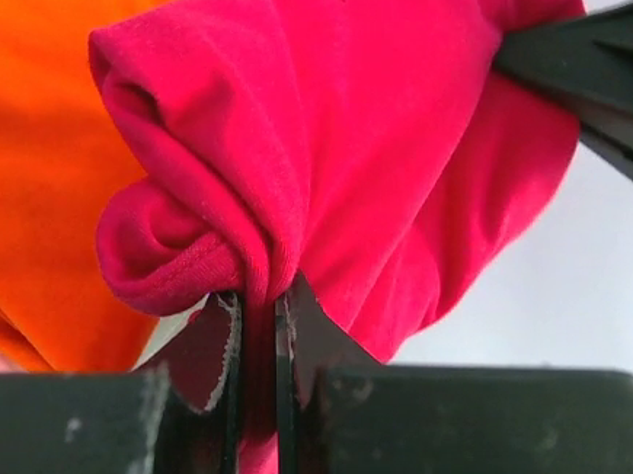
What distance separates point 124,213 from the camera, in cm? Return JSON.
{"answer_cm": 11.3}

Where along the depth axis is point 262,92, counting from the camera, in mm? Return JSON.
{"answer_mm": 125}

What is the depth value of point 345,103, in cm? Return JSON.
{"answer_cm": 15.4}

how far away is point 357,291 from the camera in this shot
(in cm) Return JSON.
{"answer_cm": 15.4}

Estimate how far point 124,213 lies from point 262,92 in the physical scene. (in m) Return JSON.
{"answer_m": 0.040}

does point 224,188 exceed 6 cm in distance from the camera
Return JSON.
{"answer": true}

